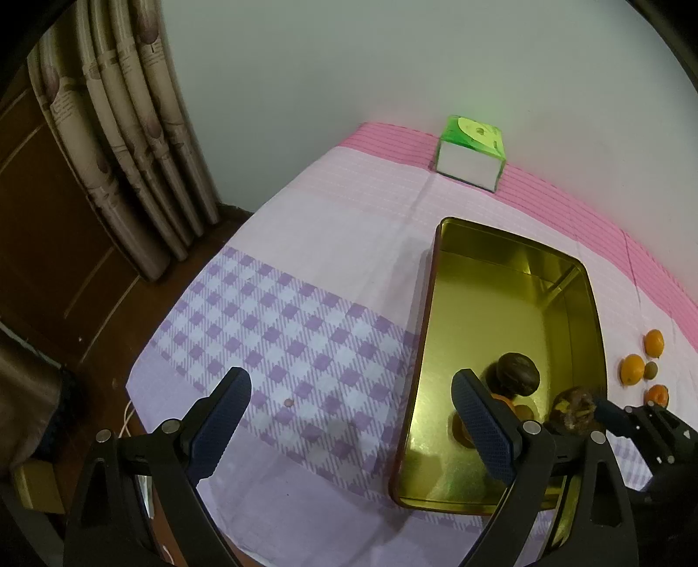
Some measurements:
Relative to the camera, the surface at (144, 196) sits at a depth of 63 cm.
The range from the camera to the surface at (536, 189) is 35 cm.
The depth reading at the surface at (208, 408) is 8 cm.
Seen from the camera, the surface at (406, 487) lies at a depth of 16 cm.
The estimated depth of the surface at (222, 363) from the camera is 21 cm.
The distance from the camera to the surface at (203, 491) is 15 cm.
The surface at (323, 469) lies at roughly 16 cm from the camera.
